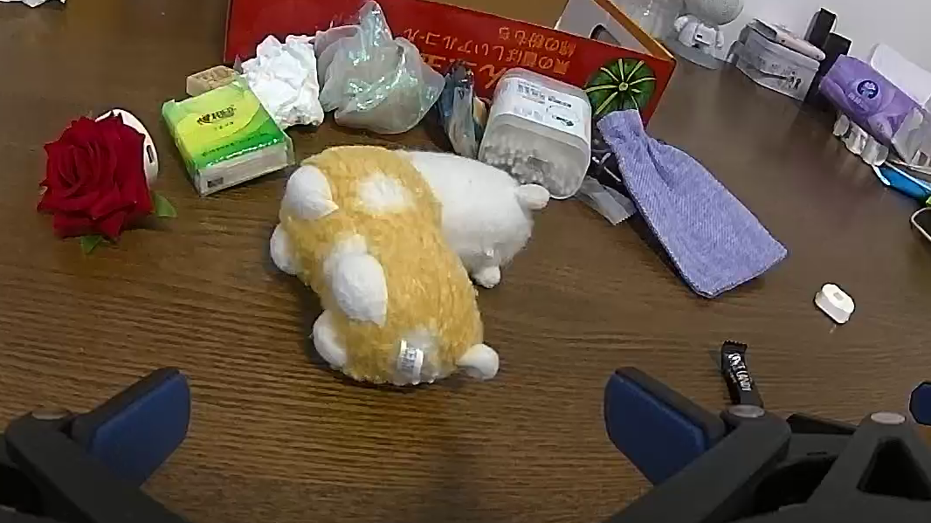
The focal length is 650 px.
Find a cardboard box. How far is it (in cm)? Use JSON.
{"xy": [486, 24], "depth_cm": 42.8}
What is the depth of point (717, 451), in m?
0.080
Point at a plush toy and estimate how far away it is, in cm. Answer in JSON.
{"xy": [360, 232], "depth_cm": 23.2}
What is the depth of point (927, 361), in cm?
33.7
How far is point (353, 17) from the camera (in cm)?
41.4
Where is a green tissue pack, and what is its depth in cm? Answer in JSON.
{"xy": [229, 142], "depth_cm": 31.1}
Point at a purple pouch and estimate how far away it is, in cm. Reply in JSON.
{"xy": [850, 86], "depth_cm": 68.0}
